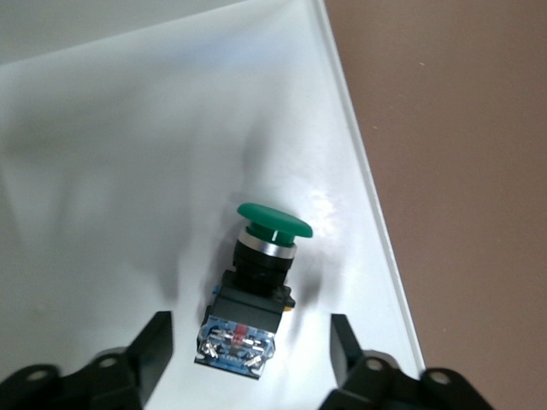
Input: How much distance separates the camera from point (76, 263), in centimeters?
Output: Roughly 18.4 cm from the viewpoint.
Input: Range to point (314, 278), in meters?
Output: 0.188 m or so.
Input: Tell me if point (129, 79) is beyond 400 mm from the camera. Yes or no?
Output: no
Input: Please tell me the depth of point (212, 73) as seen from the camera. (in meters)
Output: It's 0.185 m away.
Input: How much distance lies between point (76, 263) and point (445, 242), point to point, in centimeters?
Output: It comes to 26.0 cm.
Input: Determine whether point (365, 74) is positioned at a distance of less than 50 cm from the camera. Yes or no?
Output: yes
